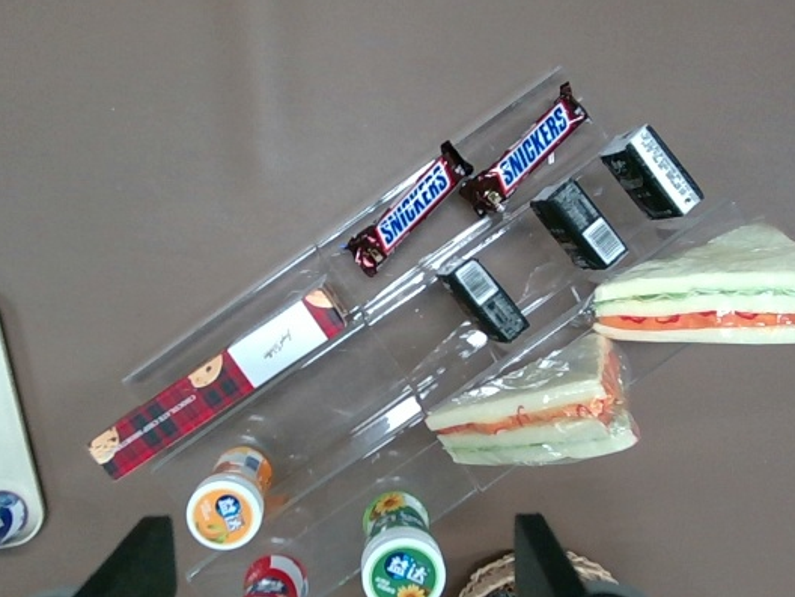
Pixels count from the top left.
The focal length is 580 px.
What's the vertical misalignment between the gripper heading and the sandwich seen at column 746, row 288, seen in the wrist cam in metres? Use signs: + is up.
+0.045

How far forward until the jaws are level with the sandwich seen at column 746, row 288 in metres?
0.234

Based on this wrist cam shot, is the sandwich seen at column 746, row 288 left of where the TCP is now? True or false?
False

